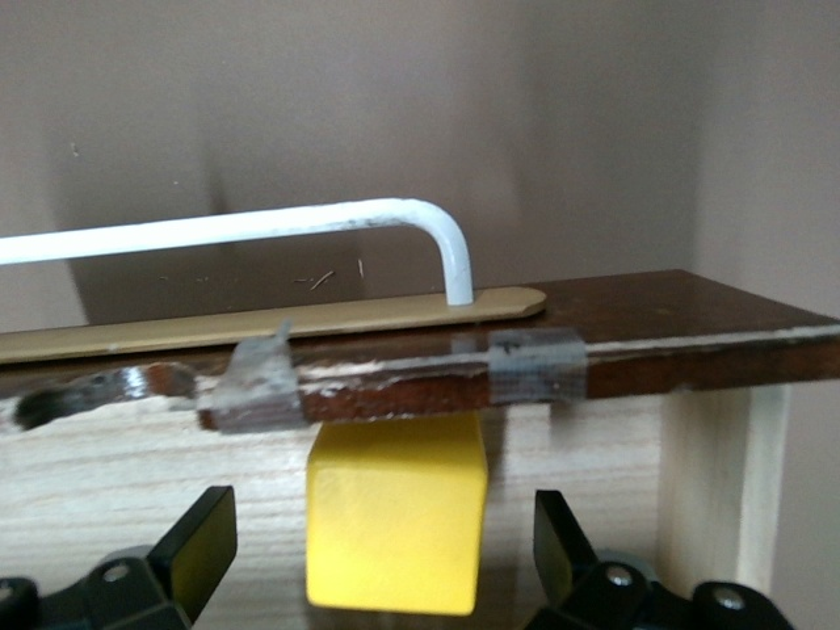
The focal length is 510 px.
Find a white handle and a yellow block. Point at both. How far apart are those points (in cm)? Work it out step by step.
White handle: at (377, 213), depth ≈ 13.1 cm
Yellow block: at (395, 486), depth ≈ 14.3 cm
Difference in the image plane ≈ 7.5 cm
Depth difference = 14.3 − 13.1 = 1.2 cm
Straight-line distance = √(difference in the image plane² + depth difference²) = √(7.5² + 1.2²) = 7.6 cm
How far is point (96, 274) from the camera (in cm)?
29.9
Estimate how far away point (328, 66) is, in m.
0.264
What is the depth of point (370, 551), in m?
0.148
